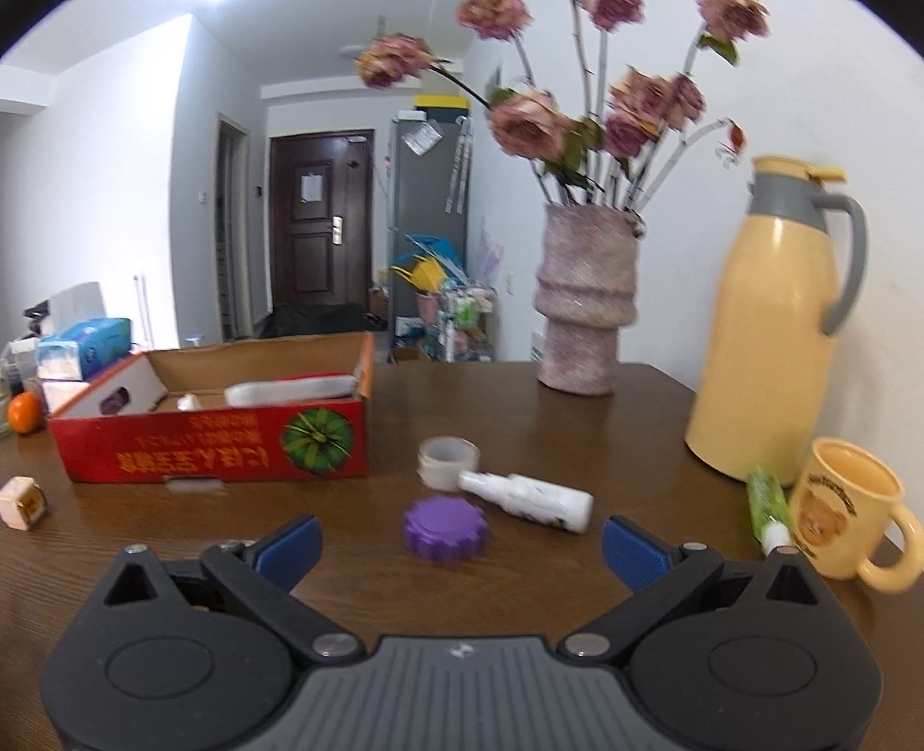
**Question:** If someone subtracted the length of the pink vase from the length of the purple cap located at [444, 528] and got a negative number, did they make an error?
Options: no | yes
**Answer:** no

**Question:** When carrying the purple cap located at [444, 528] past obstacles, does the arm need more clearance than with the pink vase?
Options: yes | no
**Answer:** no

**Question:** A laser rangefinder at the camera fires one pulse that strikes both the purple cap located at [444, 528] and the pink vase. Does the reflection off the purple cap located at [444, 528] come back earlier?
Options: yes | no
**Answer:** yes

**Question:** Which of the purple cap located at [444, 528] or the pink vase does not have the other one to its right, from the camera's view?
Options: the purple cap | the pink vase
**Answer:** the pink vase

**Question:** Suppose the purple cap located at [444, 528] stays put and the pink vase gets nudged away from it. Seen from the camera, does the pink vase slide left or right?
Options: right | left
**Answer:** right

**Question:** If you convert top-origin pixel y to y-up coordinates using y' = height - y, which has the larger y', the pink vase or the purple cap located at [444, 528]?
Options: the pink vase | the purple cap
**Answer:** the pink vase

